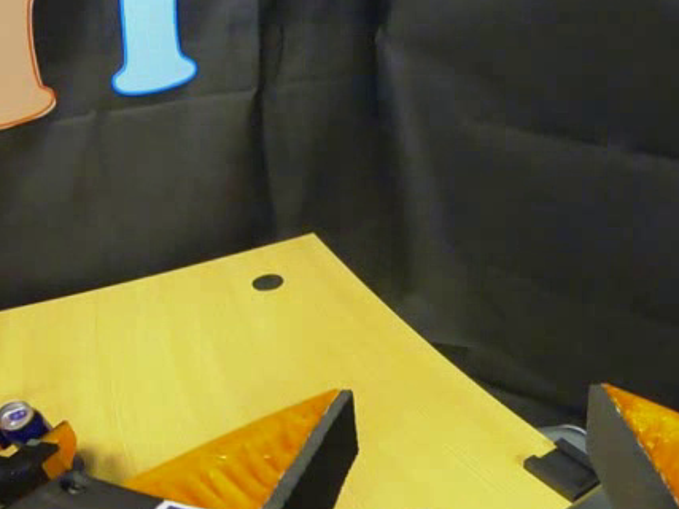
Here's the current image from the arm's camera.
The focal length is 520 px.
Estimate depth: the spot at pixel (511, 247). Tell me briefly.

991 mm from the camera.

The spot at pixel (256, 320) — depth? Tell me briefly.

Somewhere near 806 mm.

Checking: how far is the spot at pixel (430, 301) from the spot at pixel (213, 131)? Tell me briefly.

667 mm

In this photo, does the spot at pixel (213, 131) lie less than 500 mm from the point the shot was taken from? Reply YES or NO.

NO.

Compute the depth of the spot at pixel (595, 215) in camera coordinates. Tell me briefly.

Looks like 813 mm.

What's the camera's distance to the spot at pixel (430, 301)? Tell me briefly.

It's about 1247 mm away.

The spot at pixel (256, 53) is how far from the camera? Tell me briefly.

969 mm or so.

